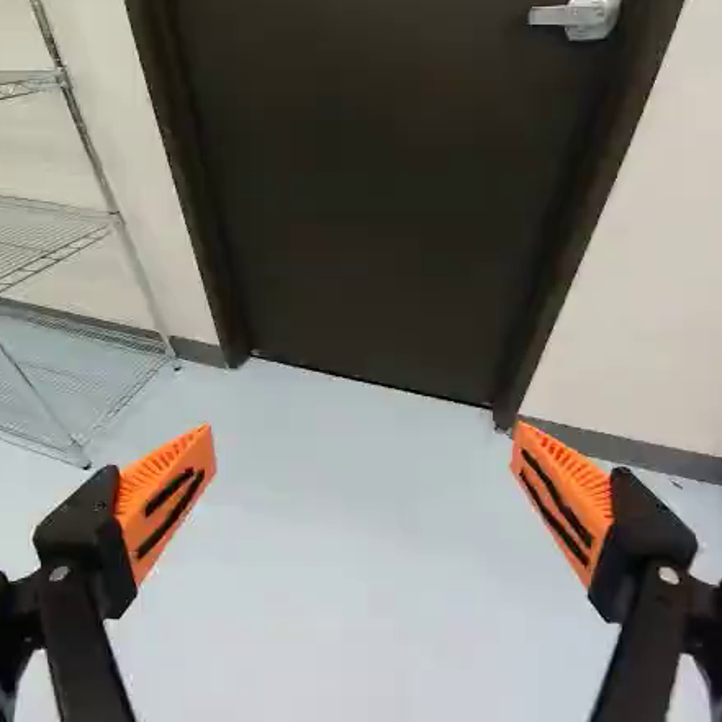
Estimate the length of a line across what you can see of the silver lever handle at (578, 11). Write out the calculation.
Actual span ≈ 14.2 cm
Endpoints: (529, 11), (618, 11)
Span in pixels = 618 - 529 = 89 px
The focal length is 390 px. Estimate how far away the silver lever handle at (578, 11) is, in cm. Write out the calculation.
Depth = focal length × actual span / span in pixels = 390 × 14.2 / 89 = 62.2 cm
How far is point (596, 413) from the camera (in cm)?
108.0
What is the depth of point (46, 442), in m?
1.122
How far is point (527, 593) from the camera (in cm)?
87.4
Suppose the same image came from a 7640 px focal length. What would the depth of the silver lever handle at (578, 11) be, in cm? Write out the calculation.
Depth = focal length × actual span / span in pixels = 7640 × 14.2 / 89 = 1219.0 cm
